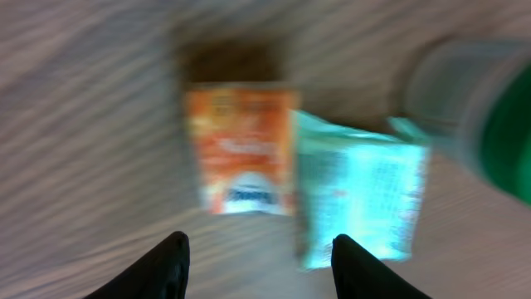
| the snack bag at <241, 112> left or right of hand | left |
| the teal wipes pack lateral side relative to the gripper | right |
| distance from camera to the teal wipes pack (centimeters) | 15.2 |
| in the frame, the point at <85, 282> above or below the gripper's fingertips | below |
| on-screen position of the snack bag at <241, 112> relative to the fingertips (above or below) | above |
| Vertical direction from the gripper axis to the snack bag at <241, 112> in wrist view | up |
